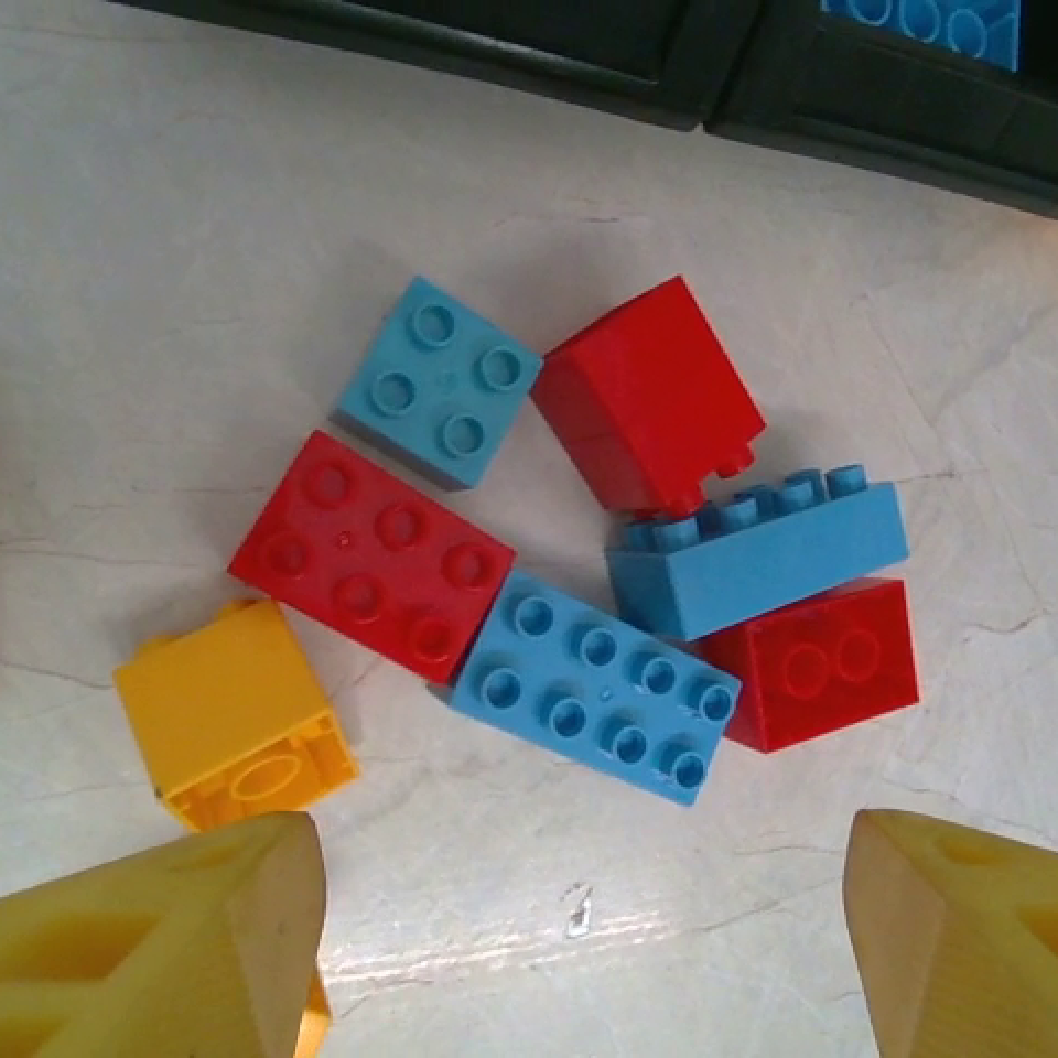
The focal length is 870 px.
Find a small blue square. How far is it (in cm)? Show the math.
Position in the image: (439, 380)
Edges: (372, 346), (510, 429)
Size in the image = sqrt((510 - 372)**2 + (429 - 346)**2) = 161 px
Actual size ~ 3.2 cm
Distance = focal length * actual size / size in the image = 870 * 3.2 / 161 = 17.3 cm
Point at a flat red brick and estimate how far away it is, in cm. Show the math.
Position in the image: (373, 556)
Edges: (269, 499), (483, 621)
Size in the image = sqrt((483 - 269)**2 + (621 - 499)**2) = 246 px
Actual size ~ 4.8 cm
Distance = focal length * actual size / size in the image = 870 * 4.8 / 246 = 17.0 cm
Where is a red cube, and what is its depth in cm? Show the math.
Position in the image: (649, 393)
Edges: (595, 320), (703, 484)
Size in the image = sqrt((703 - 595)**2 + (484 - 320)**2) = 196 px
Actual size ~ 4.1 cm
Distance = focal length * actual size / size in the image = 870 * 4.1 / 196 = 18.2 cm
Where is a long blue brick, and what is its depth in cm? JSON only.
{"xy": [594, 688], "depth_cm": 18.7}
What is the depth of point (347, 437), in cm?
18.5
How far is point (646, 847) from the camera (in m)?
0.214
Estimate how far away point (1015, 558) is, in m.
0.262
